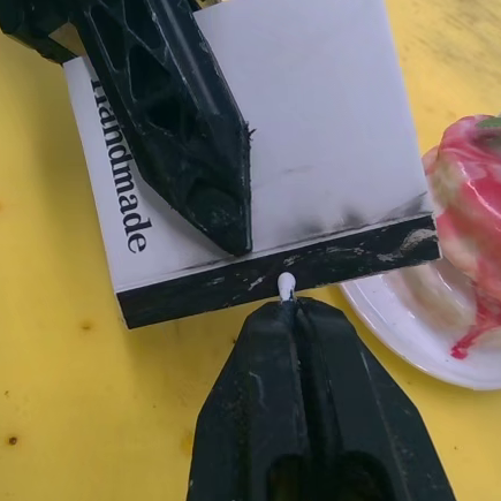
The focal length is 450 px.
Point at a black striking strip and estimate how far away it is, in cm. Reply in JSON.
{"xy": [407, 243], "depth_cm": 10.5}
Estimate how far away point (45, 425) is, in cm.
13.2
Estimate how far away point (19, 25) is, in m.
0.114
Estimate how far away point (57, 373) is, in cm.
14.0
